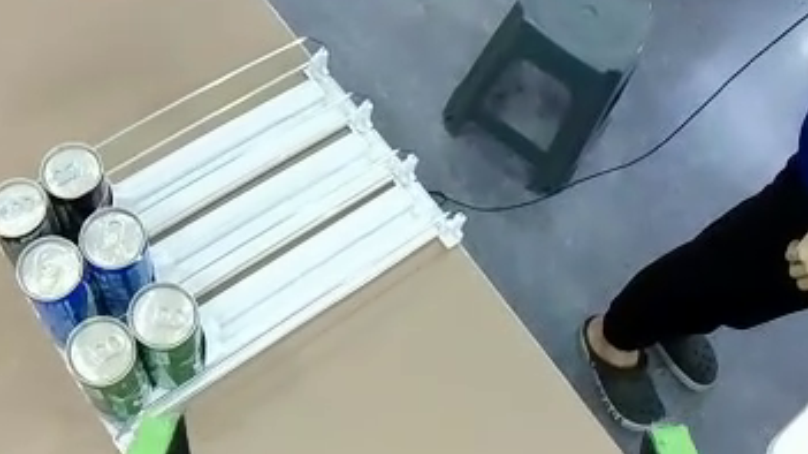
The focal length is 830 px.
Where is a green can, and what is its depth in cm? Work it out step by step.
Pixel: (162, 307)
Endpoints: (140, 342), (199, 324)
Apparent span = √((199 − 140)² + (342 − 324)²) = 62 px
Real span ≈ 4.6 cm
Depth = focal length × real span / apparent span = 830 × 4.6 / 62 = 61.6 cm
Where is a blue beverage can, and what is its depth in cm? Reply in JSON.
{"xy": [111, 238], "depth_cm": 60.4}
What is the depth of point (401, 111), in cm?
193.3
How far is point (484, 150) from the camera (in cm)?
192.9
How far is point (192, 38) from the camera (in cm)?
86.5
